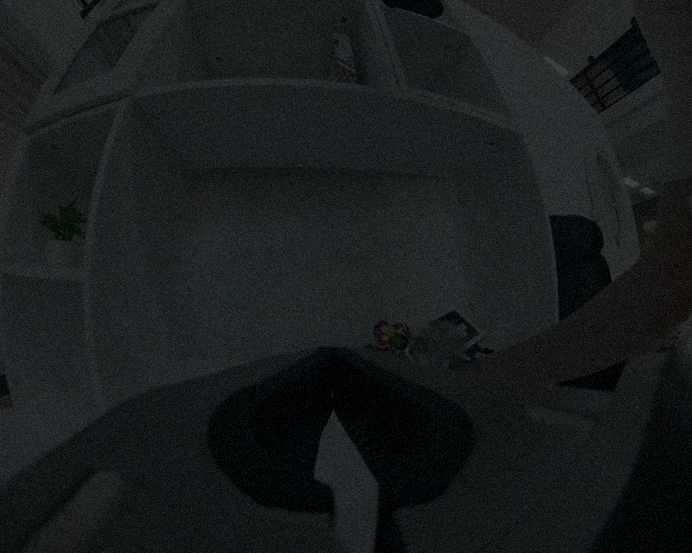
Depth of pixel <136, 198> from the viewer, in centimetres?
22.0
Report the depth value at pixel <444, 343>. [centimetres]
27.3
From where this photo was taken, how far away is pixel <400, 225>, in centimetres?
54.2
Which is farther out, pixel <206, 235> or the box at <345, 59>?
pixel <206, 235>
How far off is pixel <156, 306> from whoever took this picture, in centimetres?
28.9
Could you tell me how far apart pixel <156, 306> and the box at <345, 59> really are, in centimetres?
57.4
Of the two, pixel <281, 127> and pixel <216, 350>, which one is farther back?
pixel <216, 350>
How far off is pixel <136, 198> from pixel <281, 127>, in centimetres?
25.8
